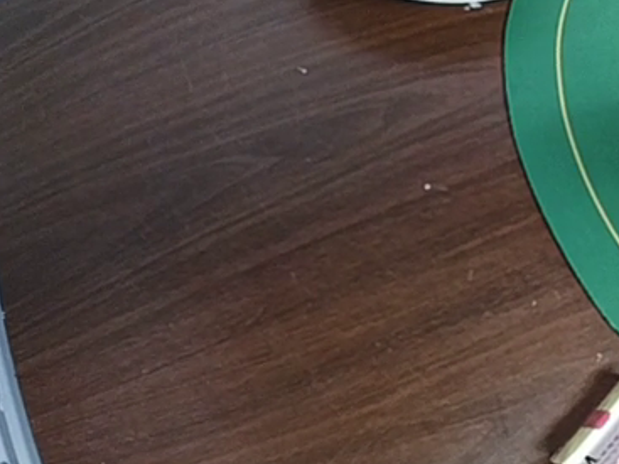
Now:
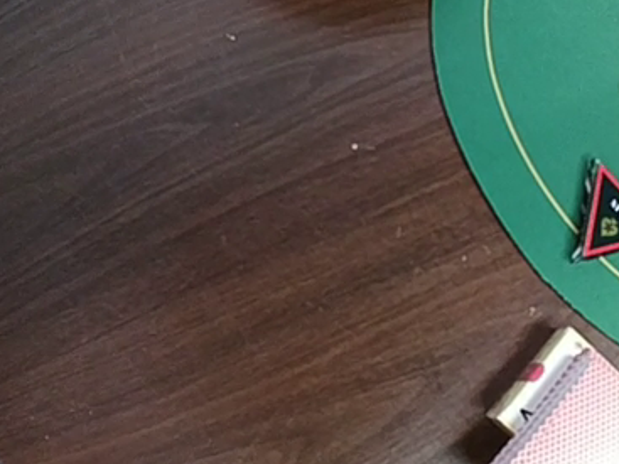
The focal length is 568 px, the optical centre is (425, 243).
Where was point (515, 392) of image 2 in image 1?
[580, 438]
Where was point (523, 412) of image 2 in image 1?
[588, 459]
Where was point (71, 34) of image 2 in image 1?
[138, 59]
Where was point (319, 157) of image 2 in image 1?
[391, 196]
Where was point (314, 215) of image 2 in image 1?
[385, 255]
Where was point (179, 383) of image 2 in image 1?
[243, 418]
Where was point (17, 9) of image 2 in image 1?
[83, 31]
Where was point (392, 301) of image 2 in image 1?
[461, 344]
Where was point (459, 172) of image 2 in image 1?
[531, 216]
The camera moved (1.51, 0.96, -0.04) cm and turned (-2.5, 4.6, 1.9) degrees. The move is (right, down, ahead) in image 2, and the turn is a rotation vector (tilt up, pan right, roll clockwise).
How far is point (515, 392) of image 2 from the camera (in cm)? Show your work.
In image 1: (580, 438)
Lens distortion: too large to triangulate
Estimated depth ≈ 29.3 cm
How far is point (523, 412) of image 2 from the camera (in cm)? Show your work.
In image 1: (588, 459)
Lens distortion: too large to triangulate
Estimated depth ≈ 28.7 cm
